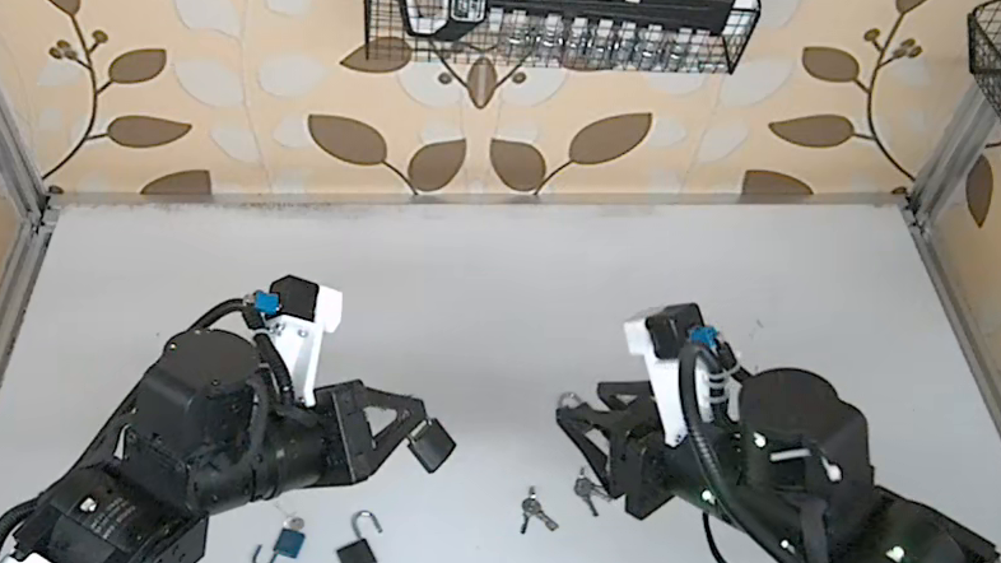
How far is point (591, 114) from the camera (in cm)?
117.0
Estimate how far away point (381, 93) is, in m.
1.15
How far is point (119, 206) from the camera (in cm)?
123.5
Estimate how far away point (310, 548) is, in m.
0.94
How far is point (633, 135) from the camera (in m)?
1.19
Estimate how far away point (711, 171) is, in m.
1.24
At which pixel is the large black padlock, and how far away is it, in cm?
(354, 558), 91.6 cm
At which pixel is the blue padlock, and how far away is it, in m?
(289, 543), 0.929 m
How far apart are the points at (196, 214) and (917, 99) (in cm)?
91.1
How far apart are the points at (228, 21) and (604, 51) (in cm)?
43.1
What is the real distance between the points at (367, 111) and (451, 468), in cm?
59.4
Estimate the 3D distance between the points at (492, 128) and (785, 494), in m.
0.72
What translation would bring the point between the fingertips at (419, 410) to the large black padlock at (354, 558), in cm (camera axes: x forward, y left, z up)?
21.0, 6.4, -17.0
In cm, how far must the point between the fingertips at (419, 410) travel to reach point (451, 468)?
4.9
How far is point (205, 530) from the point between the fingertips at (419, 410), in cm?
20.7
